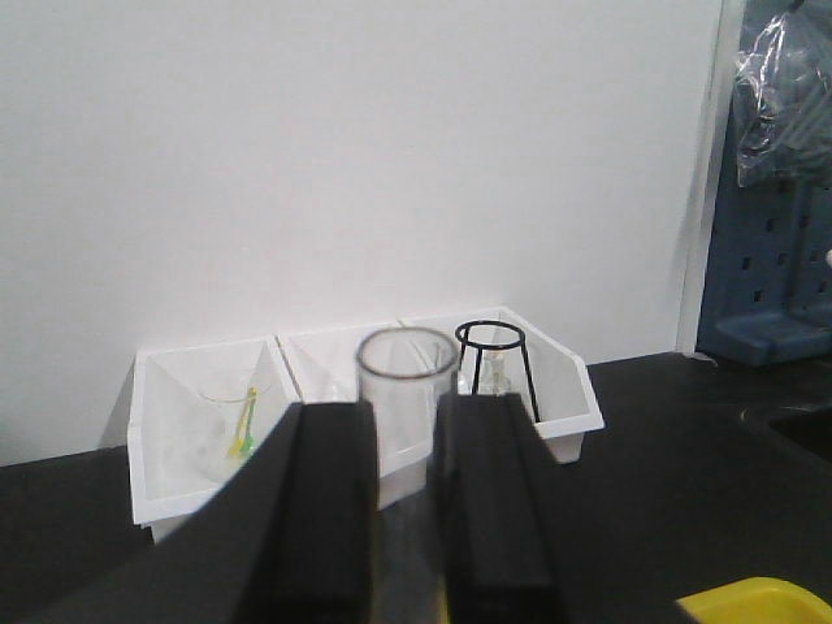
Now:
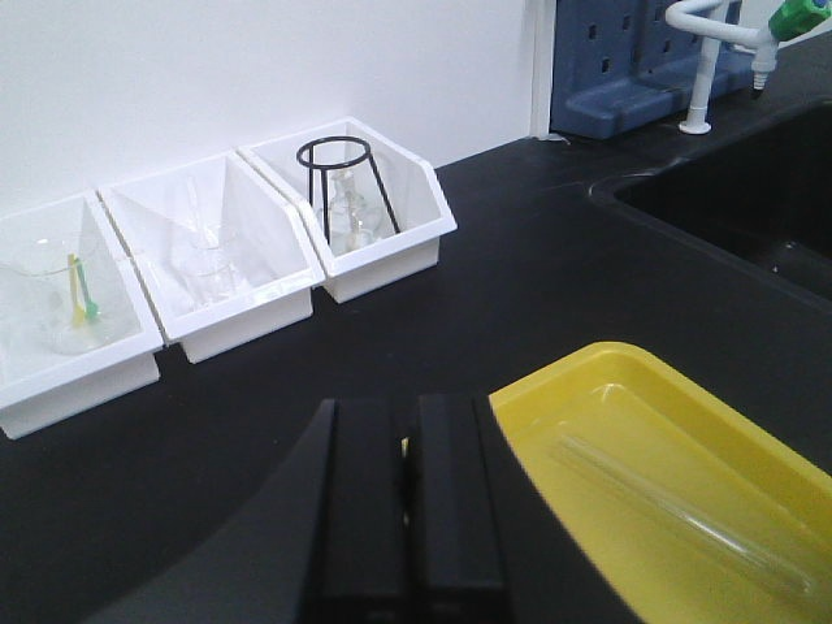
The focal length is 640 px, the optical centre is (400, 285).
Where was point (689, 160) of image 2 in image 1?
out of view
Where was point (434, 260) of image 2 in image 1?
[576, 456]
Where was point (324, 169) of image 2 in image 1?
[481, 348]
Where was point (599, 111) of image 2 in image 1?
[751, 338]
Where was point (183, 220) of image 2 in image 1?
[340, 375]
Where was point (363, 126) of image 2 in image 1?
[515, 316]
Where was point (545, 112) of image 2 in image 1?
[692, 330]
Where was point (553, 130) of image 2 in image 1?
[699, 350]
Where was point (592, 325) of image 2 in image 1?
[749, 558]
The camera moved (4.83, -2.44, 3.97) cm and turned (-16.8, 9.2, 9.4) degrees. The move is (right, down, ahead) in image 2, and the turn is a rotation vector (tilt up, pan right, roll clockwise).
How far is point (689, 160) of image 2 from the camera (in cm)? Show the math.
Match in image 1: out of view, so can't triangulate
Depth ~ 90.0 cm
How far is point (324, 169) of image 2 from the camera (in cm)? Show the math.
Match in image 1: (481, 348)
Lens distortion: small
With the camera's turn undone = (481, 348) rotated by (16.8, -9.2, -9.4) degrees = (372, 153)
Parallax in x = 372 - 324 = 48 px
Pixels from centre = 372 - 400 = -28 px
Depth = (focal length * move right - pixels from centre * move ahead) / parallax = (640 * 4.83 - (-28) * 3.97) / 48 = (3091.2 - (-111.16)) / 48 = 3202.36 / 48 = 66.7 cm
